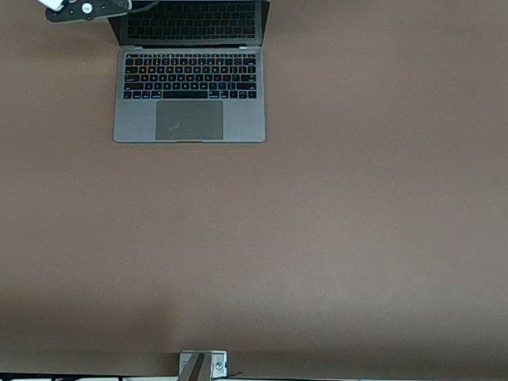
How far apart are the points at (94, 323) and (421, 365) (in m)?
0.588
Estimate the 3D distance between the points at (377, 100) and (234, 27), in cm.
33.6
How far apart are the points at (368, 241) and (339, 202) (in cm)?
9.0
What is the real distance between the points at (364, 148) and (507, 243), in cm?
31.6
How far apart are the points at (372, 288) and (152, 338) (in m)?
0.413
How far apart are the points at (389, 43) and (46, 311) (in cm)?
87.4
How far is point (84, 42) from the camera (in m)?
1.164
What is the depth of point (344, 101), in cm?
112.0
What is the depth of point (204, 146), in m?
1.088
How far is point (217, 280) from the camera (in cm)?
100.5
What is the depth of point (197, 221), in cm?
104.1
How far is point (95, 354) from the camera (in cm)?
96.6
